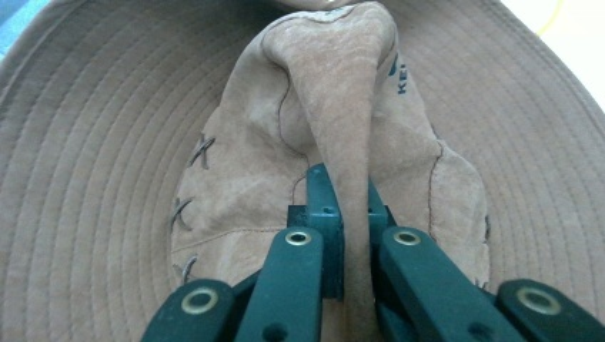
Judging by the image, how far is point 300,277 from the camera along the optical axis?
6.2 cm

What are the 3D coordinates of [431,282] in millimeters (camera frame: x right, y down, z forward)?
(25, 22, 60)

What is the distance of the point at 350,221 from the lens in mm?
84

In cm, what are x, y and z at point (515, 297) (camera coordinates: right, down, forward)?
(4.0, 2.4, 5.8)

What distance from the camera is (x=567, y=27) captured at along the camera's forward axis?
0.268 m

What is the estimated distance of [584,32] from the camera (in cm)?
26.6

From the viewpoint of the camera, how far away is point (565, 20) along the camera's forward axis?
0.270m

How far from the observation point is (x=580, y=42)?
264 mm

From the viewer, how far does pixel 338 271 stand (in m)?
0.083

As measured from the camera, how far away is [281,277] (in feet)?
0.203
